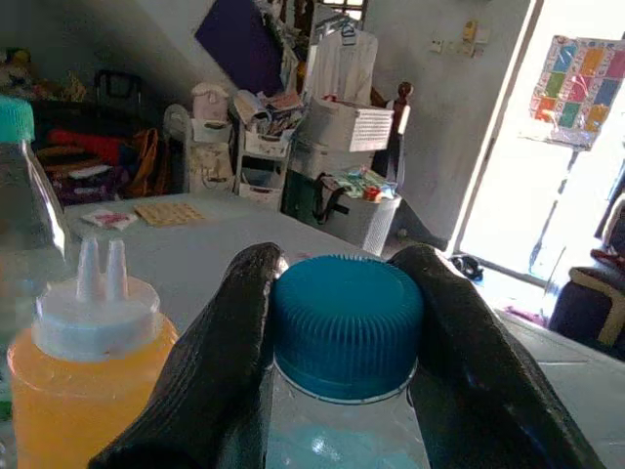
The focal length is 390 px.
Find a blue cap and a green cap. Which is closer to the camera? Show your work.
Blue cap: at (348, 315), depth ≈ 7.0 cm
Green cap: at (16, 111), depth ≈ 17.1 cm
Comparison: 7.0 < 17.1
Closer to the camera: blue cap
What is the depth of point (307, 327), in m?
0.070
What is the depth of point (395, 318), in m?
0.070
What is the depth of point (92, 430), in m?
0.122
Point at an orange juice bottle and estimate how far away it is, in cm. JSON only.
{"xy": [85, 366], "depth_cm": 11.8}
